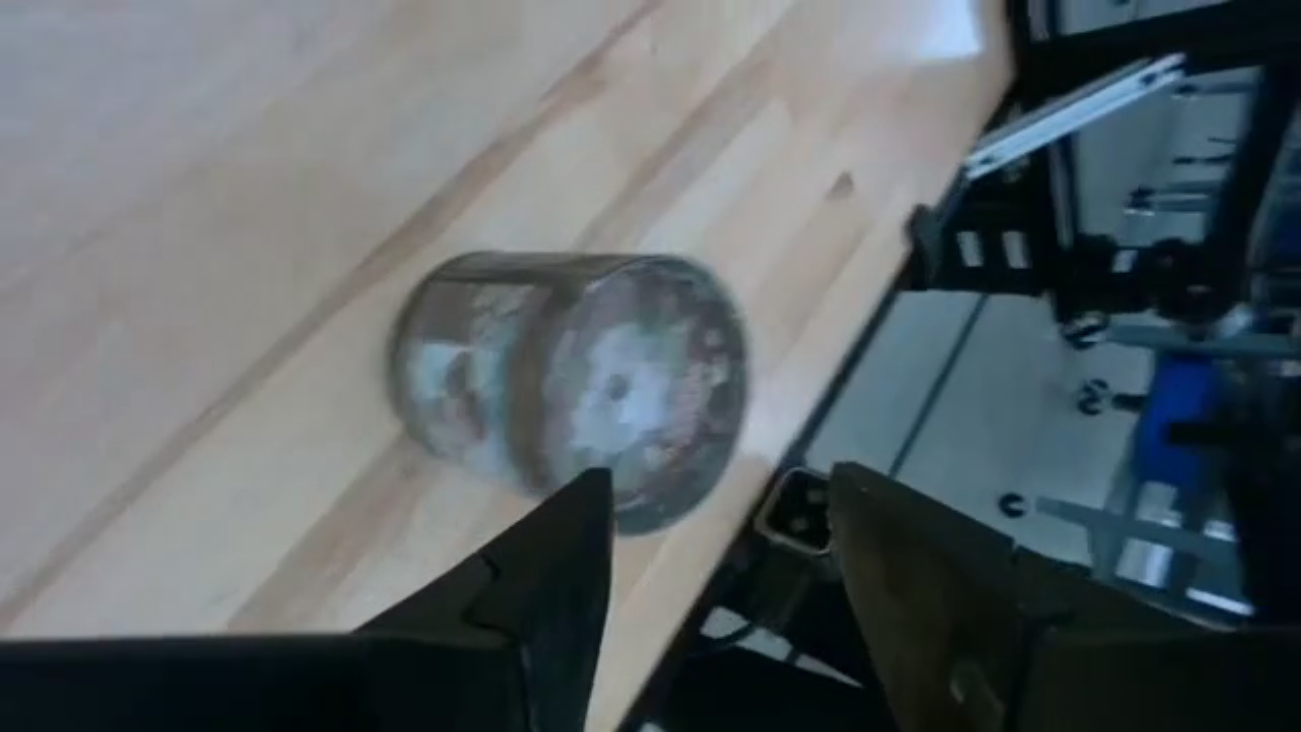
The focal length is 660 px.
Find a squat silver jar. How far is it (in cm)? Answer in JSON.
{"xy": [570, 387], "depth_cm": 15.5}
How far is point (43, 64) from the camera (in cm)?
14.6
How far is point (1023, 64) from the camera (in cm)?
53.8
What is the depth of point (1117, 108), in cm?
50.1
